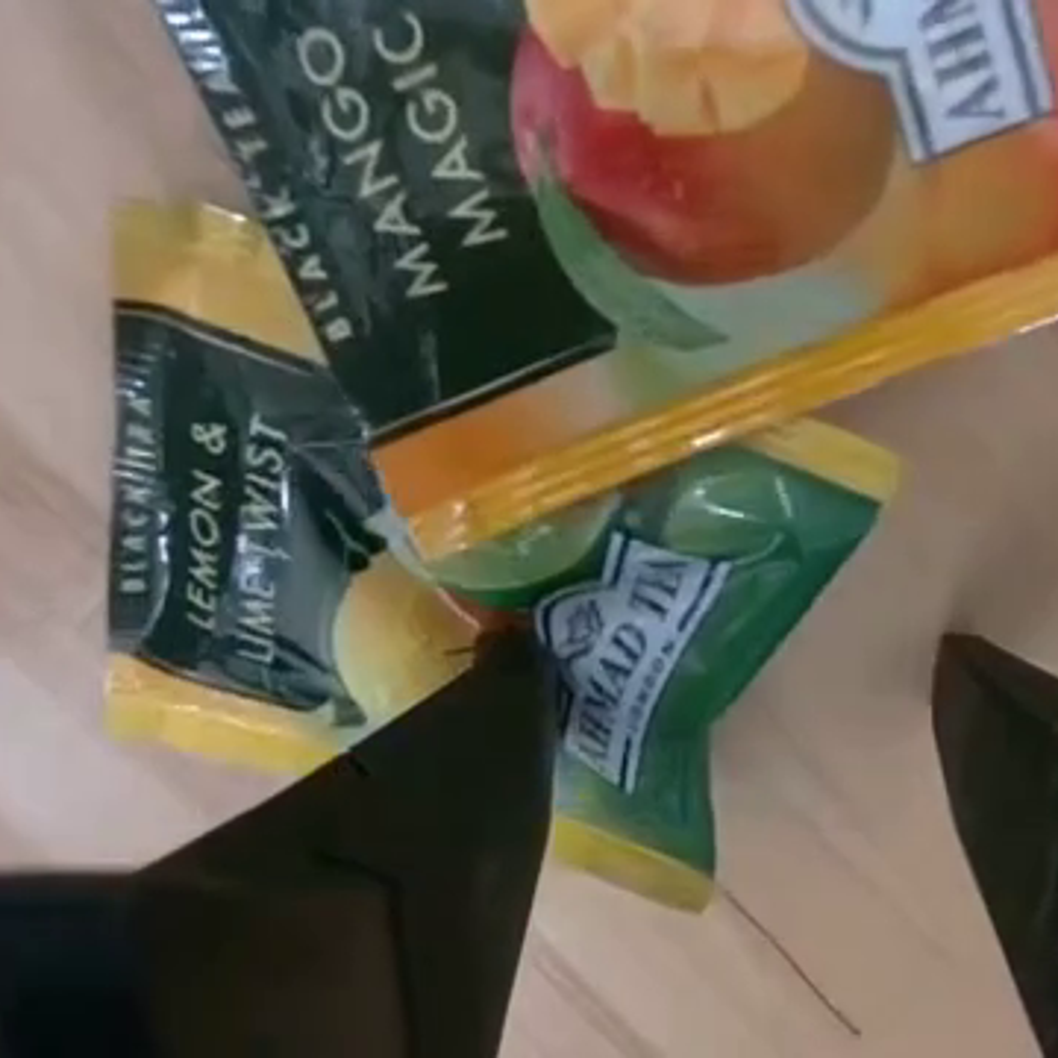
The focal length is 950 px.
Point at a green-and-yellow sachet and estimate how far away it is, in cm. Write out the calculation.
Position in the image: (671, 653)
Opposite edges: (114, 453), (749, 677)
Apparent size = sqrt((749 - 114)**2 + (677 - 453)**2) = 673 px
Actual size ~ 6.7 cm
Depth = focal length * actual size / apparent size = 950 * 6.7 / 673 = 9.5 cm
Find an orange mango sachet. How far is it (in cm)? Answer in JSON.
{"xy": [759, 204], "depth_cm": 8.0}
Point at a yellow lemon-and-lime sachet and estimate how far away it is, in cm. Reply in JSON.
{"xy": [216, 559], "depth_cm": 9.7}
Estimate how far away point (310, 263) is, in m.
0.082
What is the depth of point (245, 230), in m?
0.087
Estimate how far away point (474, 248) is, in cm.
8.1
